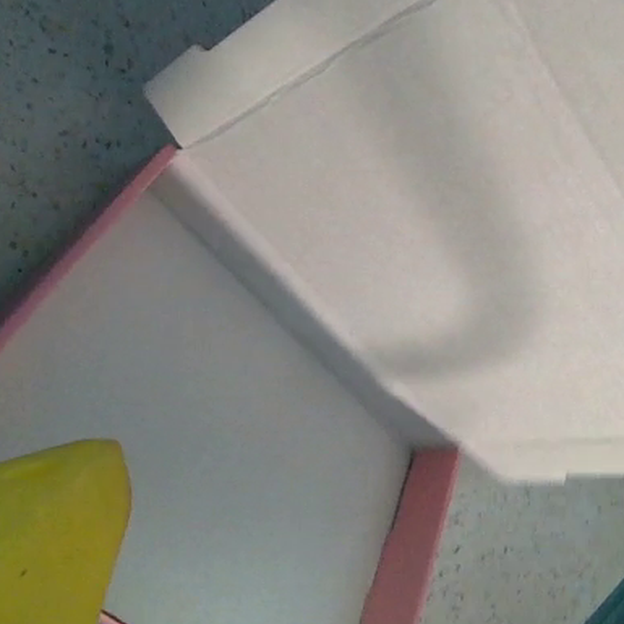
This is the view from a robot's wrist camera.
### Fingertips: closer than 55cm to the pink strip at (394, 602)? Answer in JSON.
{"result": true}

